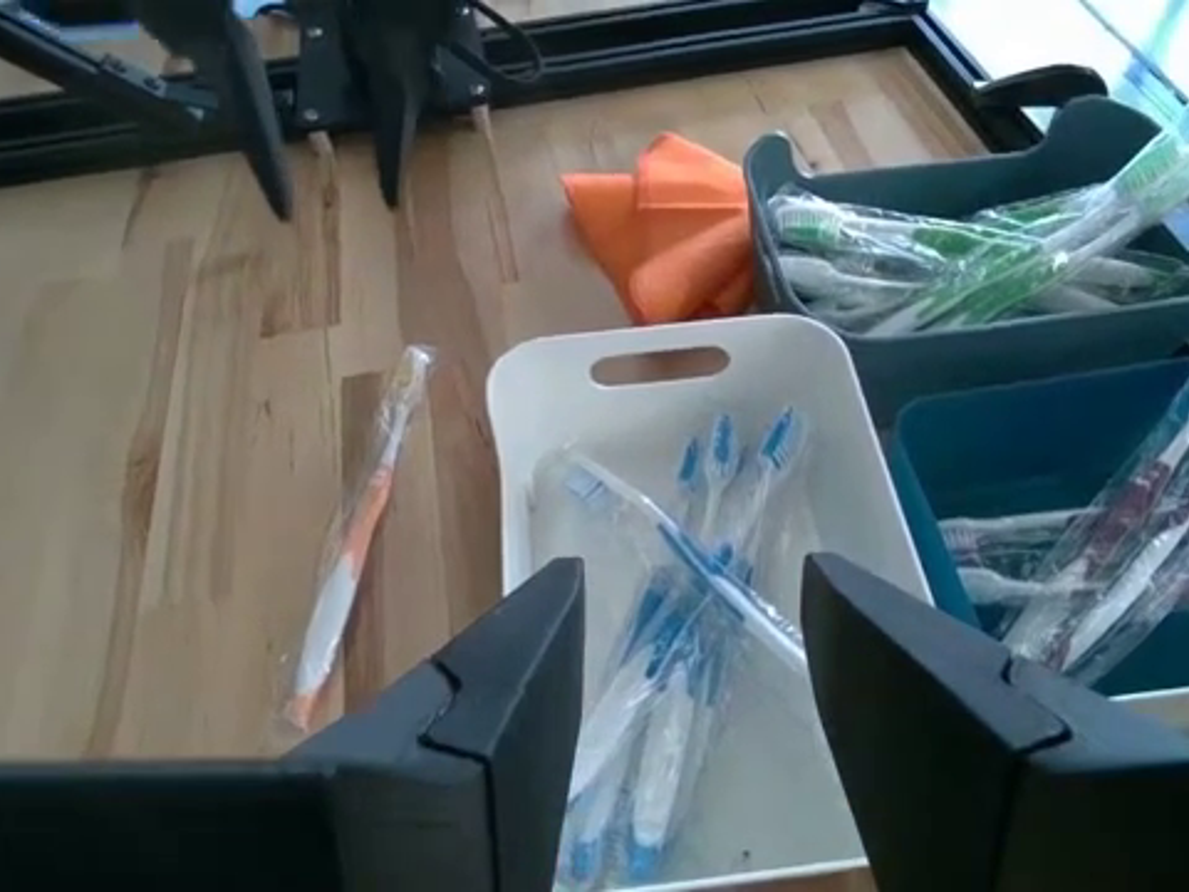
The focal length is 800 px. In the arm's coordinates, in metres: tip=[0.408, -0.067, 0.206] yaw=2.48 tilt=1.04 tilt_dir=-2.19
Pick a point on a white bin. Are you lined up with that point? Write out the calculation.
White bin: pixel (771, 831)
Where the gripper would land if lowered straight down: (704, 881)
Offset right in the image ≈ 0.024 m
Offset up in the image ≈ 0.013 m
Image right, in the arm's axes = (cos(yaw), sin(yaw)) = (cos(2.48), sin(2.48)) = (-0.789, 0.614)
Image up, in the arm's axes = (-sin(yaw), cos(yaw)) = (-0.614, -0.789)
Move = offset right × image right + offset up × image up = 0.024 × (-0.789, 0.614) + 0.013 × (-0.614, -0.789) = (-0.027, 0.004) m
New position = tip + move = (0.408, -0.067) + (-0.027, 0.004) = (0.381, -0.063) m
Distance to move = √((-0.027)² + 0.004²) = 0.027 m
Lined up (within 0.02 m)? 0.027 ≥ 0.02, so no
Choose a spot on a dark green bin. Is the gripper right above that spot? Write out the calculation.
Dark green bin: pixel (925, 362)
Where the gripper would land if lowered straight down: (704, 881)
Offset right in the image ≈ 0.096 m
Offset up in the image ≈ 0.168 m
Image right, in the arm's axes = (cos(yaw), sin(yaw)) = (cos(2.48), sin(2.48)) = (-0.789, 0.614)
Image up, in the arm's axes = (-sin(yaw), cos(yaw)) = (-0.614, -0.789)
Move = offset right × image right + offset up × image up = 0.096 × (-0.789, 0.614) + 0.168 × (-0.614, -0.789) = (-0.179, -0.074) m
New position = tip + move = (0.408, -0.067) + (-0.179, -0.074) = (0.229, -0.141) m
Distance to move = √((-0.179)² + (-0.074)²) = 0.194 m
Lined up (within 0.02 m)? 0.194 ≥ 0.02, so no
